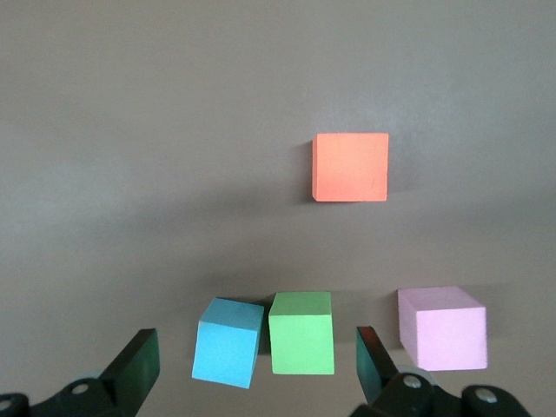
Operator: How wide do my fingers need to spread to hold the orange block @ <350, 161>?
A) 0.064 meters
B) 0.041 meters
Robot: A
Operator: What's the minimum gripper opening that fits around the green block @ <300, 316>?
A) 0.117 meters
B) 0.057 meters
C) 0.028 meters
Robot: B
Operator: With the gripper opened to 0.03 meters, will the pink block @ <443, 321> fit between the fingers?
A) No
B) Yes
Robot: A
